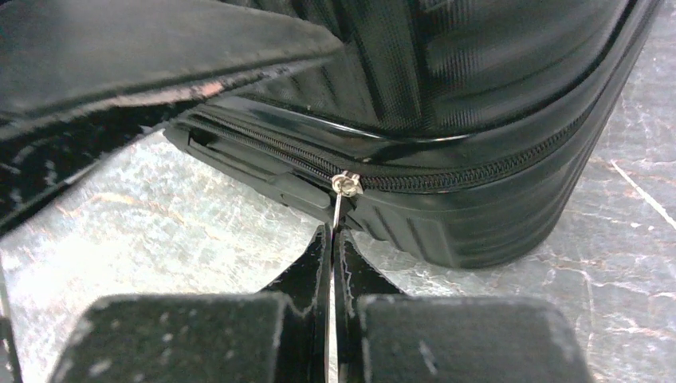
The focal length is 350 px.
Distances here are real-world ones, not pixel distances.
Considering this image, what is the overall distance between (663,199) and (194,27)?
268 millimetres

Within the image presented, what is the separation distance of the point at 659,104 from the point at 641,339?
0.570 ft

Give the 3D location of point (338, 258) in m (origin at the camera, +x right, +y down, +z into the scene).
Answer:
(0.001, 0.020, 0.104)

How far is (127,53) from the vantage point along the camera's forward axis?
7.0cm

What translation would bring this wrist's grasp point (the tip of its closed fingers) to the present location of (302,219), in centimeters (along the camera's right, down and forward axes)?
(-2.8, 0.6, 15.1)

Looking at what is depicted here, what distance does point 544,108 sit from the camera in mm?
109

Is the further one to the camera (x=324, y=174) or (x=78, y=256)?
(x=78, y=256)

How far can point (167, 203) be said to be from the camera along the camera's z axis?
387 millimetres

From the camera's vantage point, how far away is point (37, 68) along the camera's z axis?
6.1cm

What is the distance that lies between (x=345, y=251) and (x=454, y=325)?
3.02 inches

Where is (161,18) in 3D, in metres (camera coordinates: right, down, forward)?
(-0.042, -0.041, 0.081)

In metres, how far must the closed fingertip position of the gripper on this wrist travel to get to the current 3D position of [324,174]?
0.025

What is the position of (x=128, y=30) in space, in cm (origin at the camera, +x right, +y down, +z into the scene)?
(-4.6, -3.6, 7.5)

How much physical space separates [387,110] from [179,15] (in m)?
0.062

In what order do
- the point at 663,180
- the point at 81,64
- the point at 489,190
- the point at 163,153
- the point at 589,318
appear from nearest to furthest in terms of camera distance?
the point at 81,64 < the point at 489,190 < the point at 589,318 < the point at 663,180 < the point at 163,153

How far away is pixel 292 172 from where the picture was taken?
181 mm

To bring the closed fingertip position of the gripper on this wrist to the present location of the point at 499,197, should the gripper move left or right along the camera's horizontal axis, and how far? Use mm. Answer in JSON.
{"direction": "right", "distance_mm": 66}

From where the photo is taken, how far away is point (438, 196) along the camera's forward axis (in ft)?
0.440

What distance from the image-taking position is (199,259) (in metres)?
0.318

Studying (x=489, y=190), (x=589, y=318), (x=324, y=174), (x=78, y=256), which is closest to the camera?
(x=489, y=190)

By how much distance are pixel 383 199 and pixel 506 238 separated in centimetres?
7.2

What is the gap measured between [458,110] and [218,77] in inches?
2.68

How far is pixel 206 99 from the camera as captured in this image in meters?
0.077

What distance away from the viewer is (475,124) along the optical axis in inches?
4.19

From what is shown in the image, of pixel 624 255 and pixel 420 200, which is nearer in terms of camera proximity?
pixel 420 200

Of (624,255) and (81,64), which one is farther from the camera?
(624,255)

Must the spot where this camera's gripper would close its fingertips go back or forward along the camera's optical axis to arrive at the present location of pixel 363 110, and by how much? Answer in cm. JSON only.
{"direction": "back", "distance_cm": 3.7}
